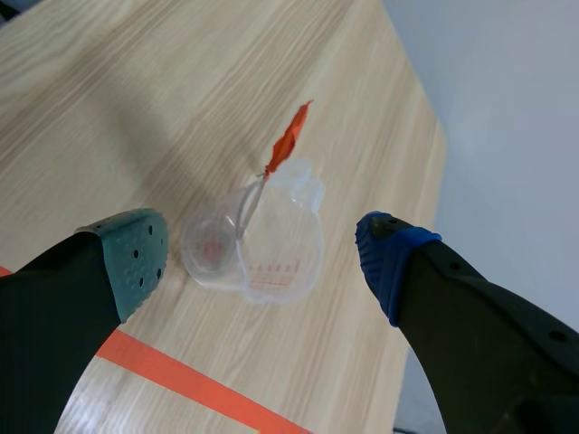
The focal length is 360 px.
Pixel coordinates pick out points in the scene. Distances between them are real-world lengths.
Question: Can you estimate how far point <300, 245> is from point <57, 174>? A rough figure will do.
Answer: 182mm.

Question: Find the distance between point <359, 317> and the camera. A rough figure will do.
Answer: 468mm.

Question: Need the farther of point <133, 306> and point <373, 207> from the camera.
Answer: Point <373, 207>.

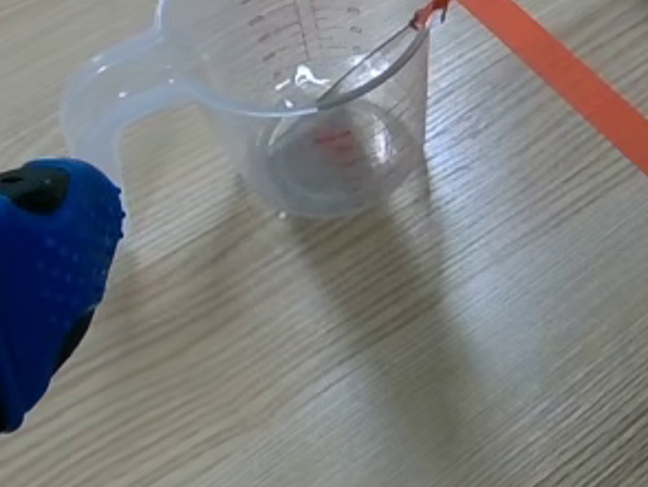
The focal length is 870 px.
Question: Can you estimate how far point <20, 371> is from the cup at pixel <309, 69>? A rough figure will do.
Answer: 278mm.

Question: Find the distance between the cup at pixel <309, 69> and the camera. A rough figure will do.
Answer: 362mm.

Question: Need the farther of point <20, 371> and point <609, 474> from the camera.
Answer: Point <609, 474>.

